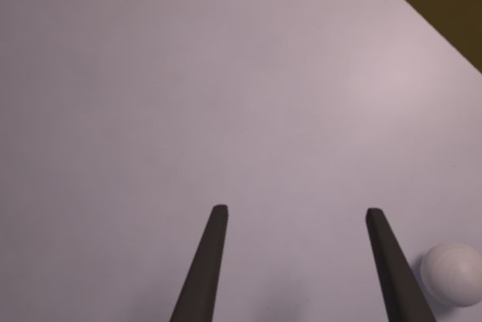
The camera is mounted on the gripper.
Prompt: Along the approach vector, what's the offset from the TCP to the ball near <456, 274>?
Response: 1.3 centimetres

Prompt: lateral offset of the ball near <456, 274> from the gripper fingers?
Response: right 10.5 centimetres

